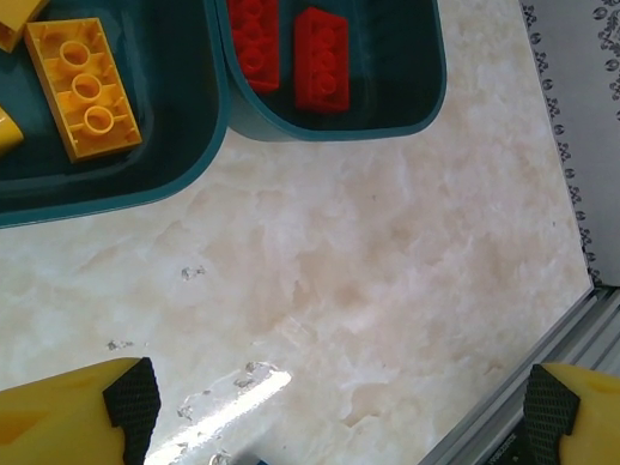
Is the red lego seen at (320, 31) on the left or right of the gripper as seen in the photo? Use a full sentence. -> To reach the red lego seen at (320, 31), the hand has to go left.
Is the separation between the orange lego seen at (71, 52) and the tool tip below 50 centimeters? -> Yes.
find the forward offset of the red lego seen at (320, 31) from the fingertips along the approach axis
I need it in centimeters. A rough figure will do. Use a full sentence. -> The approach-axis offset between the TCP and the red lego seen at (320, 31) is 26 centimeters.
